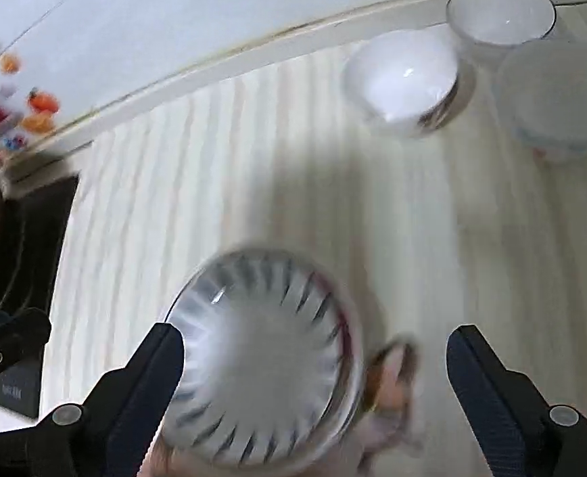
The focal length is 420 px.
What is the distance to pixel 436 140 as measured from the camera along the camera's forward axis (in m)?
0.39

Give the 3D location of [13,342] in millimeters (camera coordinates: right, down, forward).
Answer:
(-125, 48, 152)

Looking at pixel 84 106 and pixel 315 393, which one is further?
pixel 84 106

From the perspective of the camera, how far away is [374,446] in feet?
1.03

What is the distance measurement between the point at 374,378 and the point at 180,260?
25.6cm

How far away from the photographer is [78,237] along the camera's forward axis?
1.904 feet

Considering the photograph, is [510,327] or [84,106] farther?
[84,106]

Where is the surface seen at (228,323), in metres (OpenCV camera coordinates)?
(-0.062, 0.081, 0.392)

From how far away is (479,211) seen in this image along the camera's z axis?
0.34m

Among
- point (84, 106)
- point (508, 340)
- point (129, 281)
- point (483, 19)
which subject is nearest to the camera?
point (508, 340)

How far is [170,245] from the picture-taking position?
0.48 meters

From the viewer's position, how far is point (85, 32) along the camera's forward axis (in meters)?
0.46

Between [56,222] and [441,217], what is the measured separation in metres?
0.59

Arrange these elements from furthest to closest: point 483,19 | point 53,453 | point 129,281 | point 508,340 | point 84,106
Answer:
point 84,106
point 129,281
point 483,19
point 508,340
point 53,453

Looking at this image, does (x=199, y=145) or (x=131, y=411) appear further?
(x=199, y=145)

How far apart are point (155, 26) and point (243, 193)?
24.6 centimetres

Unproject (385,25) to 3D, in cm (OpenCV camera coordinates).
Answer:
(10.8, -25.3, 44.4)

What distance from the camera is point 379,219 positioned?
1.260 ft

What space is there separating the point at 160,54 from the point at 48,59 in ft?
0.58

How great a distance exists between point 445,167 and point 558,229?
0.402ft

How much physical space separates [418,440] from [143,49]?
551 mm

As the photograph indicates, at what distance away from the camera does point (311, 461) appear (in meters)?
0.29

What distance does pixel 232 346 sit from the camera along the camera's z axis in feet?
1.26
